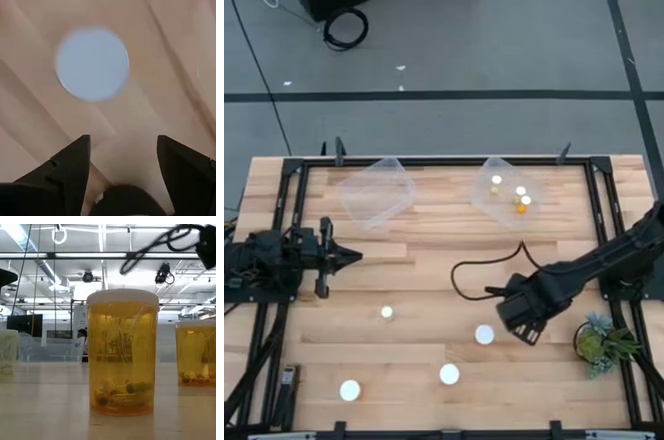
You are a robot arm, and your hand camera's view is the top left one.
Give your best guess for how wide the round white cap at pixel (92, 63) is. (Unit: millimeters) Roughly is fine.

44

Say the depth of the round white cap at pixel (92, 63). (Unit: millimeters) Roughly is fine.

118

